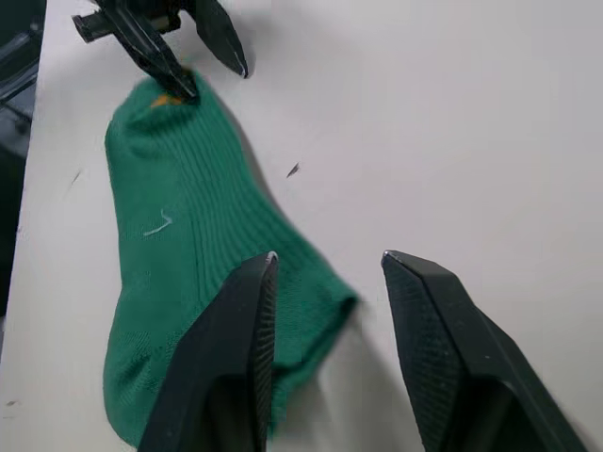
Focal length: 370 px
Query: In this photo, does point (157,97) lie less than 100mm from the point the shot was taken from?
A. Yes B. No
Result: B. No
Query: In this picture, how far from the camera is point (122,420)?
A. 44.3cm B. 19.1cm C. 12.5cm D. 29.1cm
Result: C. 12.5cm
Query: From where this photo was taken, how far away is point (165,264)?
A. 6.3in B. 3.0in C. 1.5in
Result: A. 6.3in
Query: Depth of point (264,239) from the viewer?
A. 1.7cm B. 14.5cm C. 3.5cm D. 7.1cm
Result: B. 14.5cm
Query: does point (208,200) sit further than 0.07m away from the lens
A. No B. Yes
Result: B. Yes
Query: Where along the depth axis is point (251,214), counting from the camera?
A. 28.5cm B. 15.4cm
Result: B. 15.4cm
